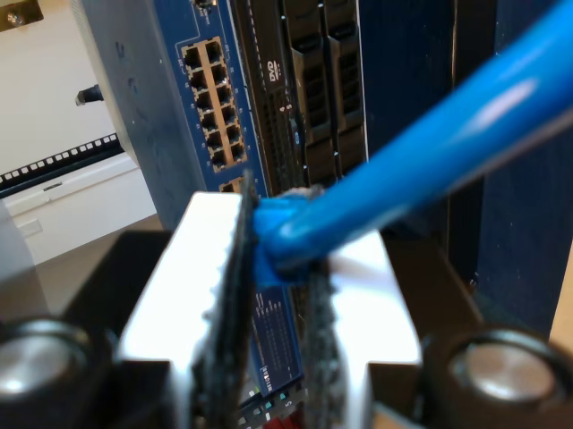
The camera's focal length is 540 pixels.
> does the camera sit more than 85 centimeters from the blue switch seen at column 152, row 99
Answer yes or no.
no
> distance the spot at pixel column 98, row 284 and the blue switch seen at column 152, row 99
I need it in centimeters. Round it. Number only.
36
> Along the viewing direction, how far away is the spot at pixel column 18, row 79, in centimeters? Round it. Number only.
299
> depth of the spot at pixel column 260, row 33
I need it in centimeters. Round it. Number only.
34
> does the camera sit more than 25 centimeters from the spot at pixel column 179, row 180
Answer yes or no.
yes
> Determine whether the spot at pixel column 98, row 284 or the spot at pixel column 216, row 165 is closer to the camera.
spot at pixel column 98, row 284
